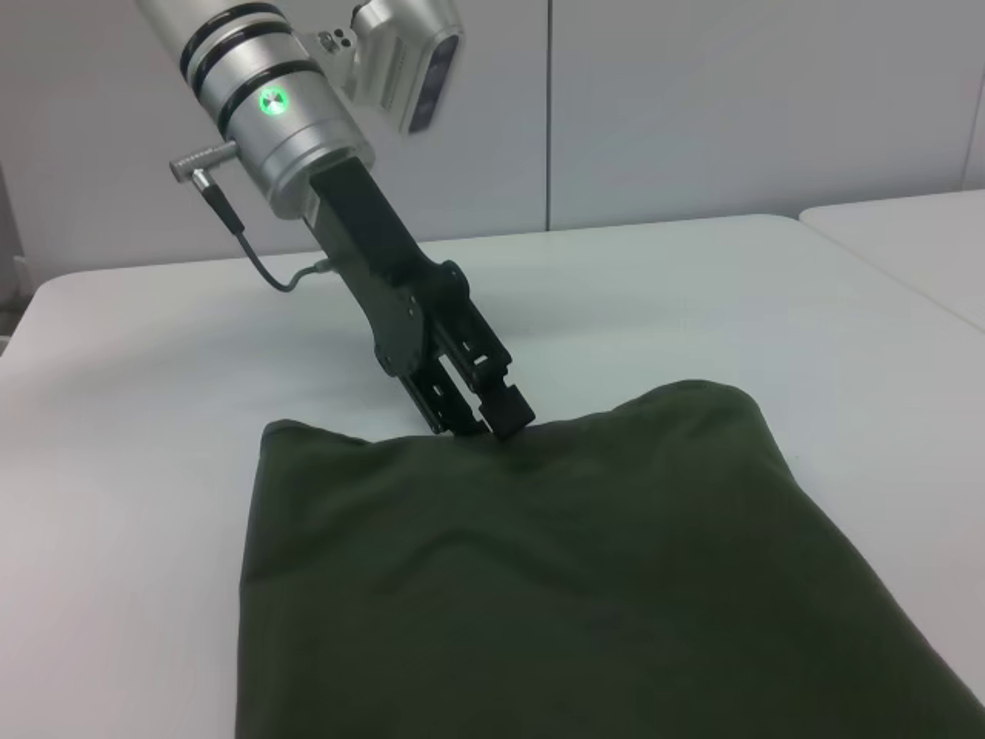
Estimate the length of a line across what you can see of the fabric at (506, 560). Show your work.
Physical size ~ 25.5 cm
Opposite edges: (245, 560), (864, 560)
Size in the image = 864 - 245 = 619 px
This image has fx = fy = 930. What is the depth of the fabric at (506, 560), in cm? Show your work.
Distance = focal length * physical size / size in the image = 930 * 25.5 / 619 = 38.3 cm
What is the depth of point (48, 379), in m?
0.555
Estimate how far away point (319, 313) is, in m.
0.638
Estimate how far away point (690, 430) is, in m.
0.467
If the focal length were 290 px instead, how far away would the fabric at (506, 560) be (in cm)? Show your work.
Distance = focal length * physical size / size in the image = 290 * 25.5 / 619 = 11.9 cm
